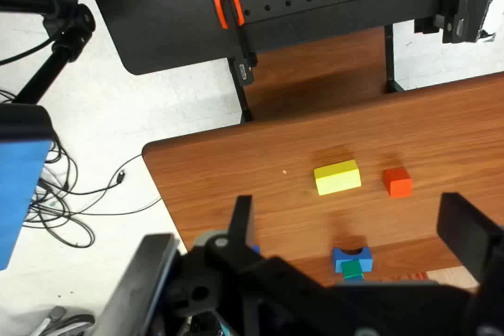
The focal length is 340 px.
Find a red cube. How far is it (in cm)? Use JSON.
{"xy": [398, 183], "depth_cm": 48.0}
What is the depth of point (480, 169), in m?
0.51
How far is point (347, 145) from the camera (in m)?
0.48
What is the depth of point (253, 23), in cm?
46.1
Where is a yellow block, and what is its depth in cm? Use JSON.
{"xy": [338, 178], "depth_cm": 47.7}
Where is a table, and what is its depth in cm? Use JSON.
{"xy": [494, 139], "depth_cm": 48.3}
